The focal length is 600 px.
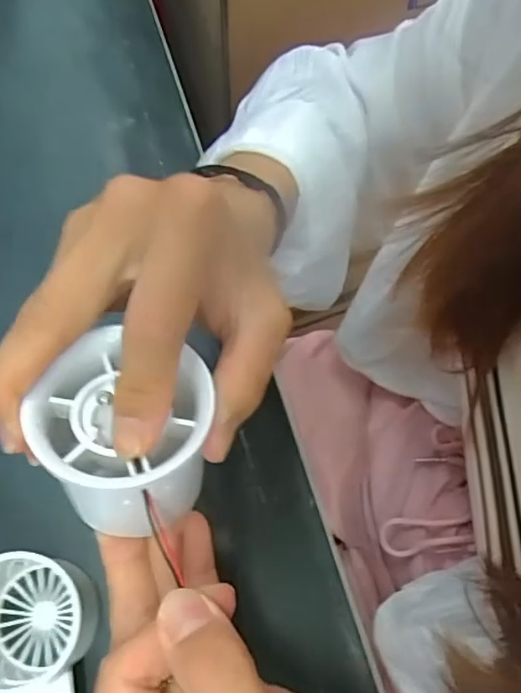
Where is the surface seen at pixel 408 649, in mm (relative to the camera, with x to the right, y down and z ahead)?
(89, 187, 359)

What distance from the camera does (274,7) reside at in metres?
0.447

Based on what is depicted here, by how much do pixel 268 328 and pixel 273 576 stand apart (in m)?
0.211

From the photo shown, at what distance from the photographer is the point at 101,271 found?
176 millimetres

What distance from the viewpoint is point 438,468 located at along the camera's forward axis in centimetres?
40.1

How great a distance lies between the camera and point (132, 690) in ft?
0.520

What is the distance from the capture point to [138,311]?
16.4 cm

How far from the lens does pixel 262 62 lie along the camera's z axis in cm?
49.8

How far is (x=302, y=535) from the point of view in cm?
36.2

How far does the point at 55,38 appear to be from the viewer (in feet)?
1.524

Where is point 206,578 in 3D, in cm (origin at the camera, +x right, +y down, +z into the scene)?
(-1.9, 8.1, 20.1)

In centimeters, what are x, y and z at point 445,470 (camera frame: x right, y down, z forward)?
(12.0, 8.4, 39.7)

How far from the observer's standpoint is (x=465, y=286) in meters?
0.246
